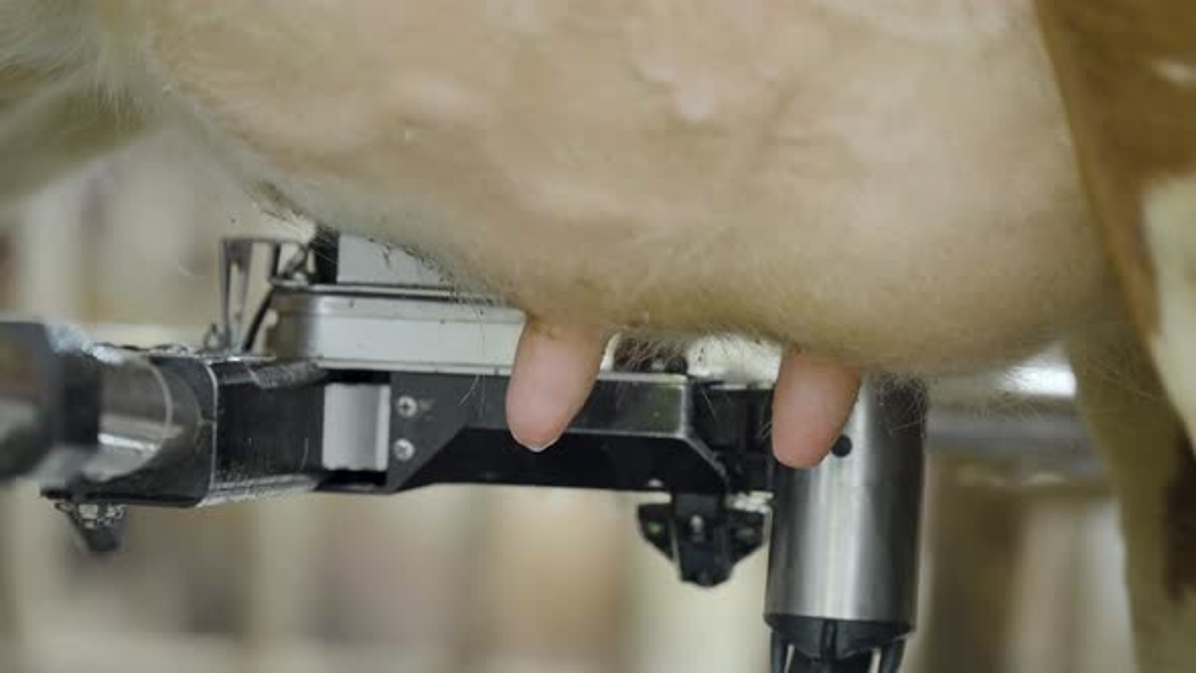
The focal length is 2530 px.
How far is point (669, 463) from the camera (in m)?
0.889
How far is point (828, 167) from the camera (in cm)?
71.4
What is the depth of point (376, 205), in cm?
75.4
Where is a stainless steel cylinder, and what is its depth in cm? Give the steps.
Location: (854, 517)
Edge pixels: (819, 617), (899, 386)
Apparent size = √((899 − 819)² + (617 − 386)²) = 244 px
Actual size ≈ 8.5 cm
Distance = focal length × actual size ÷ apparent size = 2530 × 8.5 ÷ 244 = 88.1 cm
